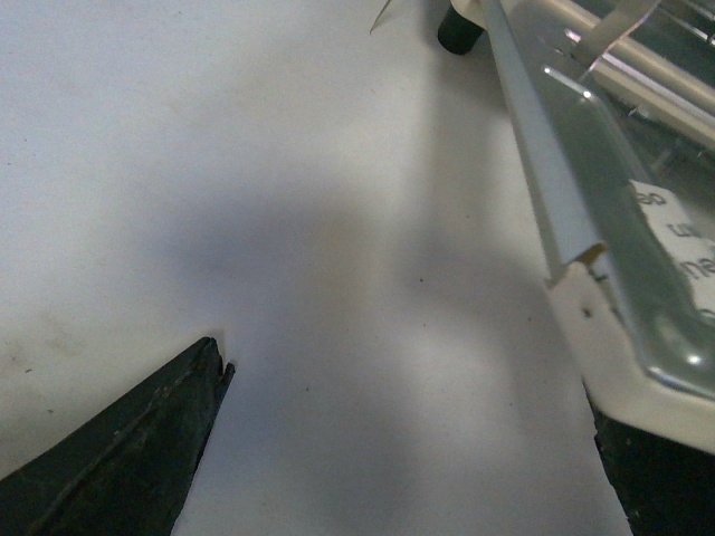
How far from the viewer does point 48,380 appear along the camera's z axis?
0.091 m

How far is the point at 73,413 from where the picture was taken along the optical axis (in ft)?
0.294

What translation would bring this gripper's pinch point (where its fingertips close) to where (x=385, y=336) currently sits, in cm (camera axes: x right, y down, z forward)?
(-0.2, -0.1, 2.3)

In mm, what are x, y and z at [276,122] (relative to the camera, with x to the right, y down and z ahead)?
(-27, -50, 147)

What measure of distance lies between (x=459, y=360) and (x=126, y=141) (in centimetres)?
11.2

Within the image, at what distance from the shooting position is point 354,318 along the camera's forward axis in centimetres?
12.4

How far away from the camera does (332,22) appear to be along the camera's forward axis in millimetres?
184

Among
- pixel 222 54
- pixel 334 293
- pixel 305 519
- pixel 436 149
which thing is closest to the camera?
pixel 305 519

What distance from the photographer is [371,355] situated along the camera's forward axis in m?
0.120

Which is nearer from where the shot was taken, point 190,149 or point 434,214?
point 190,149

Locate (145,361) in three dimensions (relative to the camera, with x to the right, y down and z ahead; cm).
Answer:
(-4.7, 1.9, 9.9)

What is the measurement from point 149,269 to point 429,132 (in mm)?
118

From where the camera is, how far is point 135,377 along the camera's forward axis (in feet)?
0.317

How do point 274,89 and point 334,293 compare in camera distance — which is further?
point 274,89

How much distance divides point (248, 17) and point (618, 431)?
0.577 ft

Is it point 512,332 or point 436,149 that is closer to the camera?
point 512,332

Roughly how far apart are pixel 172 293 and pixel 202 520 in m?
0.051

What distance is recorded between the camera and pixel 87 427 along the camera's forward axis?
0.069 metres

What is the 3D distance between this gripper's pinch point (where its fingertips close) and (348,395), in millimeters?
20

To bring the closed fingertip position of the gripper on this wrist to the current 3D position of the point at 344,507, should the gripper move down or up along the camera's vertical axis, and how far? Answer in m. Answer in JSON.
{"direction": "down", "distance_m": 0.034}

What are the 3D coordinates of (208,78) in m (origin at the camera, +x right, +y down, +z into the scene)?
(-0.048, -0.064, 0.144)

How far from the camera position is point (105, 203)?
0.112 metres

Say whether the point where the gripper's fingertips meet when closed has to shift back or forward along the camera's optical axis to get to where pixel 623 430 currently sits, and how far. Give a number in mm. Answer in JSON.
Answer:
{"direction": "back", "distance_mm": 19}

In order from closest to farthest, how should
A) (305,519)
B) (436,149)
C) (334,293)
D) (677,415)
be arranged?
(677,415), (305,519), (334,293), (436,149)

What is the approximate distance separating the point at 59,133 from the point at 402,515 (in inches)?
5.09

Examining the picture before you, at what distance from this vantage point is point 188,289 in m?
0.110
